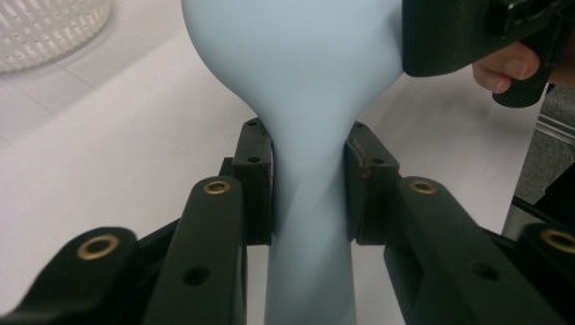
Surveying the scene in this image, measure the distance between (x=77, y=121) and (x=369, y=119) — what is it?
0.197 m

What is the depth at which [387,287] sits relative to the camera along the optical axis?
0.149m

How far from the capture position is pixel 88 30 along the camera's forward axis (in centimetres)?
22.6

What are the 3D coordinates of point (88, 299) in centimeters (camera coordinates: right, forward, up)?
(-3.1, 4.6, -2.2)

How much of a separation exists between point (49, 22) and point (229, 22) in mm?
208

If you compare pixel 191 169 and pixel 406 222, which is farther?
pixel 191 169

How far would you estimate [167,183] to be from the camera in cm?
17.4

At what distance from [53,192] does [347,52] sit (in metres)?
0.184

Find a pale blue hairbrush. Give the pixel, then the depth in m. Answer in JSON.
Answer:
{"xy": [308, 115], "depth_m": 0.081}

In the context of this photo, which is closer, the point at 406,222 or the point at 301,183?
the point at 406,222

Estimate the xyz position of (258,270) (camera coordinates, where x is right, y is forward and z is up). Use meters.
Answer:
(-0.015, 0.151, -0.055)

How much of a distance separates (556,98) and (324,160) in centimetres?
157.7

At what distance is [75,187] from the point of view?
17.1 cm

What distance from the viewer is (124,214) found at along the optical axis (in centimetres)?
16.4

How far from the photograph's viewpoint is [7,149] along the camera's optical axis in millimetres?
182

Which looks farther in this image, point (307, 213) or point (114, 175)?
point (114, 175)

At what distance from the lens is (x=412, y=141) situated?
7.76 inches

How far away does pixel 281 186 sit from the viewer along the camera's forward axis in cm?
9.2
